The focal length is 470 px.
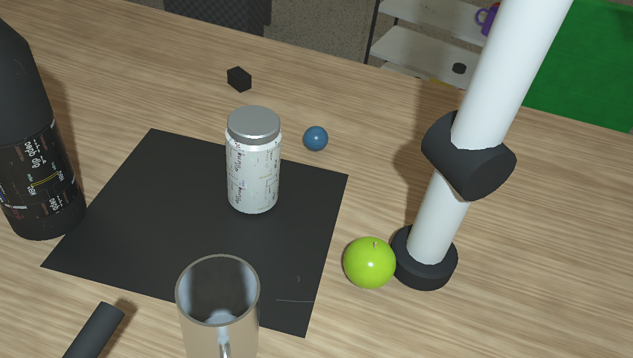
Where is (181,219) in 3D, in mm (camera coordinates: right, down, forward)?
(-179, 54, 620)

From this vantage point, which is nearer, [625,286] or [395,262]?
[395,262]

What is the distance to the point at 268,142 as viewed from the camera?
55.6cm

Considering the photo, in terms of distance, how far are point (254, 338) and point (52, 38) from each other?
758mm

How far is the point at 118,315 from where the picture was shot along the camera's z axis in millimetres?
371

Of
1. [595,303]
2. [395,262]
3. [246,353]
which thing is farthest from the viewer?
[595,303]

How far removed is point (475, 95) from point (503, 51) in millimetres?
48

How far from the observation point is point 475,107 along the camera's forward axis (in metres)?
0.414

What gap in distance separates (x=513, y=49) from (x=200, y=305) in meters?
0.384

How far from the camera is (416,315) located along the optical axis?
55.6cm

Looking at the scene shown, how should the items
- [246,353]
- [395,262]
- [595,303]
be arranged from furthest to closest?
[595,303]
[395,262]
[246,353]

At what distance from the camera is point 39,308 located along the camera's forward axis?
514 millimetres

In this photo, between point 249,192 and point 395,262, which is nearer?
point 395,262

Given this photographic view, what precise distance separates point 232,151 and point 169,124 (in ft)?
0.786

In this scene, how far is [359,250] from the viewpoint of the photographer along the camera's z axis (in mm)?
547

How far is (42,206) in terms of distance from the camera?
21.28 inches

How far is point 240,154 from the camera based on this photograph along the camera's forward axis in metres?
0.559

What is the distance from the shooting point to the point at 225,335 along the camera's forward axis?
41.2cm

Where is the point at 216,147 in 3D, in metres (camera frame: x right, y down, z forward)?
(-0.156, -0.049, 0.728)

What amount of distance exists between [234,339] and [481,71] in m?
0.320

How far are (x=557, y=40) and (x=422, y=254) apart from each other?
1.505m

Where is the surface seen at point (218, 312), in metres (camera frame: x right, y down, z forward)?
(-0.109, 0.148, 0.521)

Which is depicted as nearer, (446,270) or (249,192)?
(446,270)
